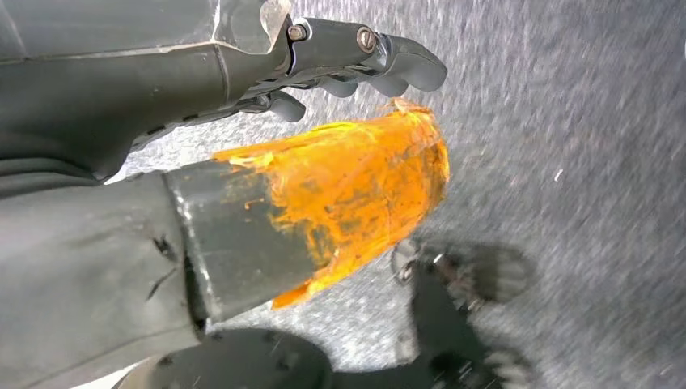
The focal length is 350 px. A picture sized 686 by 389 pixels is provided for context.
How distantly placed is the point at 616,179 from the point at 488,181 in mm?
175

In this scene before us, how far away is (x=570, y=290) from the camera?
54.4 cm

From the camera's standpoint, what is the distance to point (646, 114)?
0.472 metres

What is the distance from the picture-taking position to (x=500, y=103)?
56.8cm

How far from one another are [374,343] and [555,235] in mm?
433

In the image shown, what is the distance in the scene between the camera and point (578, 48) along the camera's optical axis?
0.503 meters

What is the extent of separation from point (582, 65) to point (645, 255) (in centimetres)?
28.7

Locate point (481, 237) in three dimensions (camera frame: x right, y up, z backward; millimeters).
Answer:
(239, -68, -607)

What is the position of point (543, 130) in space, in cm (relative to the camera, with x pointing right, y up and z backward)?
(30.9, 10.4, -53.9)

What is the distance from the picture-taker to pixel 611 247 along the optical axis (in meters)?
0.509

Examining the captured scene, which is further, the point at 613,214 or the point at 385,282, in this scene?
the point at 385,282

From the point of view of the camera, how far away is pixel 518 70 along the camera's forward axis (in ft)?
1.796

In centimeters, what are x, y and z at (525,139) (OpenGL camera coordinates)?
(28.8, 9.3, -55.3)

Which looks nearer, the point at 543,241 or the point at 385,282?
the point at 543,241

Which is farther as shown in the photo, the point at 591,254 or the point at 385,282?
the point at 385,282

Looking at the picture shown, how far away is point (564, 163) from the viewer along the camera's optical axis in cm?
52.9

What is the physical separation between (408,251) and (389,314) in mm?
160

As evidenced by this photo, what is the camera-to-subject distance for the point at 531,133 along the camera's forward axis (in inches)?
21.60

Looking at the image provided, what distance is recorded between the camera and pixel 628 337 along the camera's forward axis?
0.512 meters

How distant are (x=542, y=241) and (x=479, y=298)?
144mm

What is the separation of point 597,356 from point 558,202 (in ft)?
0.810
